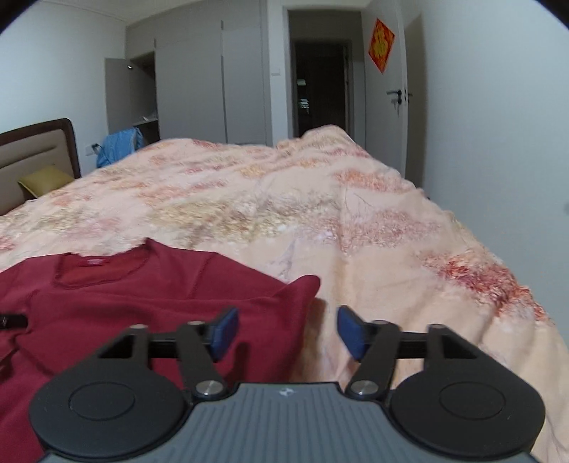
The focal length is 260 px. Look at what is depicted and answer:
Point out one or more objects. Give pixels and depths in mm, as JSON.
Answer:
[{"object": "floral bedspread", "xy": [355, 228], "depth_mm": 321}]

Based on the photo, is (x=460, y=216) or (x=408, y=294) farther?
(x=460, y=216)

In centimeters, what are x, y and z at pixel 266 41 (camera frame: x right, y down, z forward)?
(-21.3, -209.0, 208.6)

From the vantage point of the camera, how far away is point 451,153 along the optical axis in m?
1.61

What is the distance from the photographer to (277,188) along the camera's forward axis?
20.00 inches

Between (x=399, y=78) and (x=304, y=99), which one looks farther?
(x=304, y=99)

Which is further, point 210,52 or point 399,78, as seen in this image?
point 210,52

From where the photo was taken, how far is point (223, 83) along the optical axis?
2.31 metres

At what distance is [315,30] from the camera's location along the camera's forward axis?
2.79 meters

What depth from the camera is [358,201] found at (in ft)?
1.34

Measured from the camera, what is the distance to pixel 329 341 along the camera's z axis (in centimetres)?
18.4

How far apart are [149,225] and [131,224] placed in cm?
5.5

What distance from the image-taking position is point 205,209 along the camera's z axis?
455mm

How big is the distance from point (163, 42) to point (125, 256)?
3131 mm

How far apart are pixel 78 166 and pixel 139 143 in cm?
77.5

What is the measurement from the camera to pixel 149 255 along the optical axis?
31.4cm

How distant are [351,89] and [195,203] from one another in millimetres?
3826

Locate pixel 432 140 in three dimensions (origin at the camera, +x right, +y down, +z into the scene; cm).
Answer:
(123.3, -89.4, 184.8)
